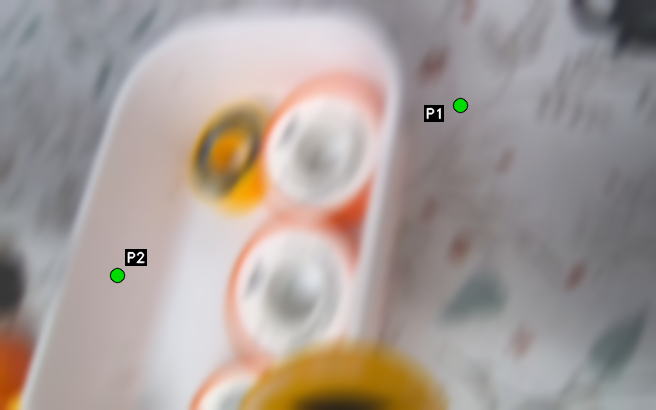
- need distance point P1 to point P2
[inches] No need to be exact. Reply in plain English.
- The actual distance between point P1 and point P2 is close to 8 in.
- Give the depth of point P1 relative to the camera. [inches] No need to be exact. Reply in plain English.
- Point P1 appears at a camera distance of 10 in.
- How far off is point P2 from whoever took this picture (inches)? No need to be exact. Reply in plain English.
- Point P2 lies at roughly 10 in from the camera.
